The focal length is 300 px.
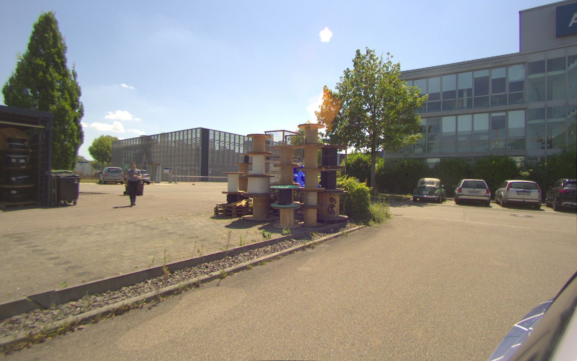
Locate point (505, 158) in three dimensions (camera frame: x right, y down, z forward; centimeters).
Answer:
(1561, -124, 2109)

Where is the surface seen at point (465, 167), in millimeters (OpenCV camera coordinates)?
(13796, -697, 22740)

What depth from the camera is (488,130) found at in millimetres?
25051

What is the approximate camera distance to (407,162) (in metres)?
24.8

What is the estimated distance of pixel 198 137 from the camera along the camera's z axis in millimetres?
51016

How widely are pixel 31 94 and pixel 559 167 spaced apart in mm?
31046

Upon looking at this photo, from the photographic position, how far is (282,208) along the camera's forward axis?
822 cm

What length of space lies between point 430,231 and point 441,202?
1046cm

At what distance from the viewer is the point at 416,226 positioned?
9.13 meters

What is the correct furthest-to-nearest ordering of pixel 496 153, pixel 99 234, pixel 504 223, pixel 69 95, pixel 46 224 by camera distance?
pixel 496 153, pixel 69 95, pixel 504 223, pixel 46 224, pixel 99 234

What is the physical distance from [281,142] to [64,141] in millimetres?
12873

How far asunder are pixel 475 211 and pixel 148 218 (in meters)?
13.8

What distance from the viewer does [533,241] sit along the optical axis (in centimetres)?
714

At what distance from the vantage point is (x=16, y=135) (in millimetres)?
12021

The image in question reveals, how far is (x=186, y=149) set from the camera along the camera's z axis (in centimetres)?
5306

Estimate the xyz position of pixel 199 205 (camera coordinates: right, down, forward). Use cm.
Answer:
(-362, 117, 1263)

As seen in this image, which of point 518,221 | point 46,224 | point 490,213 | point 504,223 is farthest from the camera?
point 490,213

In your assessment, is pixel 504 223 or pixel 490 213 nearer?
pixel 504 223

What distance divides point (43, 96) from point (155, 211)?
33.7ft

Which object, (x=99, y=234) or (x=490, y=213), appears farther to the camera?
(x=490, y=213)

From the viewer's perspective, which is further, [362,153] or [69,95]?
[362,153]

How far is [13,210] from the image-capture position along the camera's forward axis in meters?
10.4

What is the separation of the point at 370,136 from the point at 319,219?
13409 millimetres
